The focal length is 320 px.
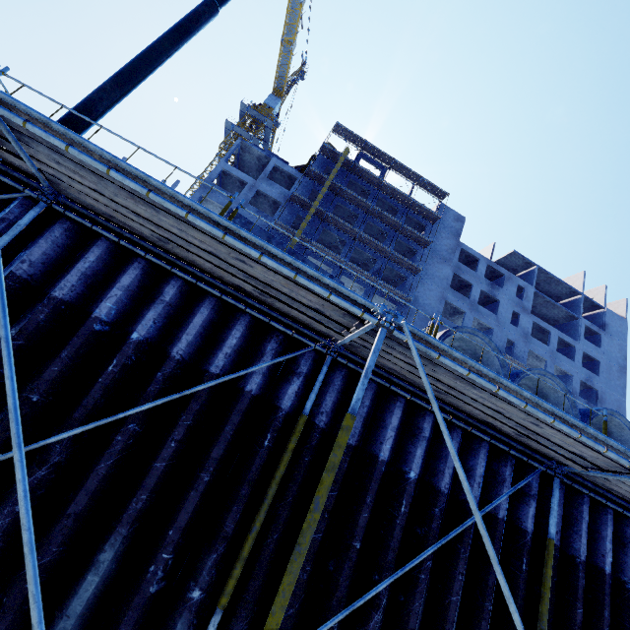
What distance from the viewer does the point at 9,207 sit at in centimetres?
385

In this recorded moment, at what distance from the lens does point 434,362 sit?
11.6ft

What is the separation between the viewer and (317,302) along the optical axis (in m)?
3.49

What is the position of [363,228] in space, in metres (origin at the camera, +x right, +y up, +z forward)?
(5.48, 9.68, 35.41)

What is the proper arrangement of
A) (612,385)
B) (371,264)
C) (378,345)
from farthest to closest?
(612,385), (371,264), (378,345)

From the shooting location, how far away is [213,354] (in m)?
4.03

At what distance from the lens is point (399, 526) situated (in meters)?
4.02

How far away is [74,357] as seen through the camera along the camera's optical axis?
356 centimetres

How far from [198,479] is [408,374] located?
2819 millimetres

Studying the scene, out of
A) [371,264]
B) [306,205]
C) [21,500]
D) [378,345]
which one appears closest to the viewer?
[21,500]

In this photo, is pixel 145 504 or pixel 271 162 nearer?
pixel 145 504

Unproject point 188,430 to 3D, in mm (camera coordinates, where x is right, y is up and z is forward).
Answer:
(-1478, -1351, 3680)

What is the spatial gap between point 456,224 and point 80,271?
42993 millimetres

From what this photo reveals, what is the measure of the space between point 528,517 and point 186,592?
4631mm

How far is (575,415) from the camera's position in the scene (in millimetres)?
6133

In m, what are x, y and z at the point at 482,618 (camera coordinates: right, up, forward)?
(2.13, -3.85, 3.99)

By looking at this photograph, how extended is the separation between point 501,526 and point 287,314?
13.8 feet

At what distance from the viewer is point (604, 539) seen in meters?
4.87

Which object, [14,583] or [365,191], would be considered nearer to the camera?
[14,583]

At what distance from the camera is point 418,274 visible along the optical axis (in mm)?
35812

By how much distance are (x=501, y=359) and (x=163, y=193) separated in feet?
20.2

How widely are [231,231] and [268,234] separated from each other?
21.5 ft

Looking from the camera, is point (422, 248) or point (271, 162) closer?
point (271, 162)
